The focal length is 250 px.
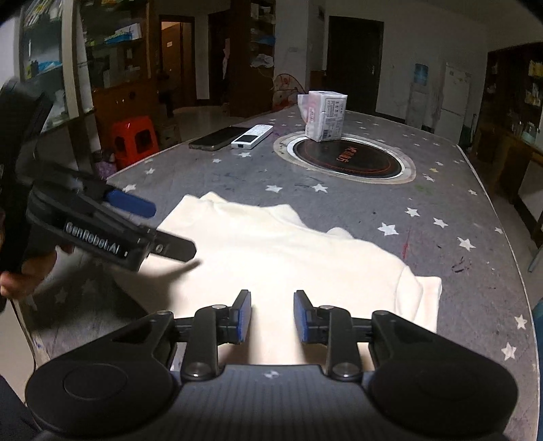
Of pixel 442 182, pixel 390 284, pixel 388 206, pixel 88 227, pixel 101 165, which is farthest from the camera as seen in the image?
pixel 101 165

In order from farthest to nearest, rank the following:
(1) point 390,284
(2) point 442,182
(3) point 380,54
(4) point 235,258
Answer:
(3) point 380,54 → (2) point 442,182 → (4) point 235,258 → (1) point 390,284

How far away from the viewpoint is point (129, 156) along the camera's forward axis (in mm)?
1696

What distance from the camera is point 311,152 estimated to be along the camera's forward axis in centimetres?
50.2

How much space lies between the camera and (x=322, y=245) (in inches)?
8.93

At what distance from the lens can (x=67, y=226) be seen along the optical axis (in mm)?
104

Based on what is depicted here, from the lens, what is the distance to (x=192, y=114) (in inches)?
151.35

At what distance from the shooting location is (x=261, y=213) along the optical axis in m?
0.261

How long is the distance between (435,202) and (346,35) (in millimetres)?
4885

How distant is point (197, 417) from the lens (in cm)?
3.8

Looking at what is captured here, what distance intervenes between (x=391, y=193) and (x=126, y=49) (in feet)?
8.555

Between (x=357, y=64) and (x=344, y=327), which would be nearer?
(x=344, y=327)

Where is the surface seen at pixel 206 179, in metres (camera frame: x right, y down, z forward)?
(-0.102, -0.086, 0.379)

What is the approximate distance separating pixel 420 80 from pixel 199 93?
13.676 feet

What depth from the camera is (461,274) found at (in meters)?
0.227

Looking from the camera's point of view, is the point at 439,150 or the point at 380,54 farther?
the point at 380,54

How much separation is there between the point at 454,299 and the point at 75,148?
2.170m

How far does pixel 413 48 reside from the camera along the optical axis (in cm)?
299.1

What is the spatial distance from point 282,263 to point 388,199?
0.235m

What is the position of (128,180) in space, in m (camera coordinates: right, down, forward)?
(-0.251, -0.096, 0.385)

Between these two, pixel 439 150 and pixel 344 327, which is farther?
pixel 439 150

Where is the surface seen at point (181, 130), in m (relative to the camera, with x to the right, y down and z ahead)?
(-1.208, -1.405, 3.049)

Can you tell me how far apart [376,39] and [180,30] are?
12.045ft
